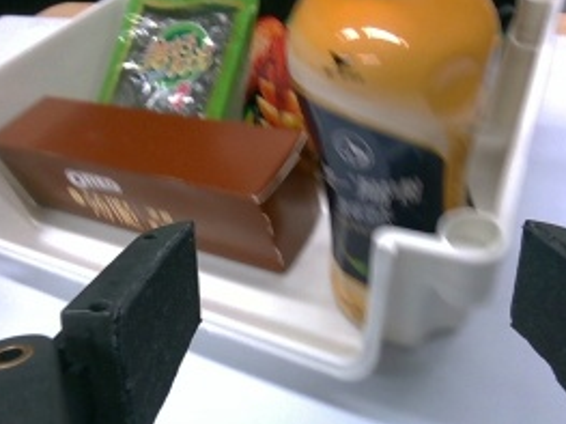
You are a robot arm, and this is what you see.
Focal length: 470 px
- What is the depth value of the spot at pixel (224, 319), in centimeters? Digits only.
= 19.1
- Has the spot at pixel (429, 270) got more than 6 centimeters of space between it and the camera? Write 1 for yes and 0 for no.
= 1
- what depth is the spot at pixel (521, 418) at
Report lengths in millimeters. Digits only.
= 162
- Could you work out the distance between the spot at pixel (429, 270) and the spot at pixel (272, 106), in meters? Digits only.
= 0.145
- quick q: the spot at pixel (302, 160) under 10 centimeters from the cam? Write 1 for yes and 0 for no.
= 0
